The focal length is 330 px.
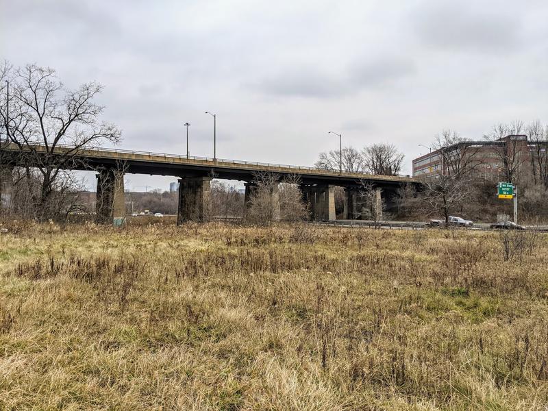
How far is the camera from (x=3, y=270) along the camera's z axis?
8086 mm

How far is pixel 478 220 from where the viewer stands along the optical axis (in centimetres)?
5900

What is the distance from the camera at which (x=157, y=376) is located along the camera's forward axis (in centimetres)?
337

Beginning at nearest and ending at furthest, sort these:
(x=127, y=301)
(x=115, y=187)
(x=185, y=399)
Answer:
(x=185, y=399) < (x=127, y=301) < (x=115, y=187)

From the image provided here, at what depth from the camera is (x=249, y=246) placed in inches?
600

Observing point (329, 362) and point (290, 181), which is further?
point (290, 181)

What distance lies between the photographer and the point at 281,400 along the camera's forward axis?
9.65ft

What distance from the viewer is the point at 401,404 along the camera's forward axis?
3.01 m

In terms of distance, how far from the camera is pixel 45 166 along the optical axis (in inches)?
1195

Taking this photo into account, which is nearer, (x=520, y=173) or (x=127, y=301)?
(x=127, y=301)

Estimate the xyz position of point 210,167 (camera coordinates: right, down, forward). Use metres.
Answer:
(-8.44, -5.06, 43.94)

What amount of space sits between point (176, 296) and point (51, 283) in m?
2.75

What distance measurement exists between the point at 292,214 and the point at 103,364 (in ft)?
112

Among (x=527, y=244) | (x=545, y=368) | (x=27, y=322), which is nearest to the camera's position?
(x=545, y=368)

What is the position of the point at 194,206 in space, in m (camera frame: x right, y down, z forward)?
(-10.86, 0.14, 44.88)

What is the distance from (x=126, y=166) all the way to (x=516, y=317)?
3947 cm

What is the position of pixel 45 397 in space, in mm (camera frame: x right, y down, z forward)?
(-2042, 1718, 2949)

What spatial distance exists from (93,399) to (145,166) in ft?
137

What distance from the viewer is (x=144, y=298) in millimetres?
6332

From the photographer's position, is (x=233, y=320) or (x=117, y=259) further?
(x=117, y=259)

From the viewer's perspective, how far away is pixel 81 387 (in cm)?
315

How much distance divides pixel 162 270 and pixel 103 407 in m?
6.14

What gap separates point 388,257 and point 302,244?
5.13 m
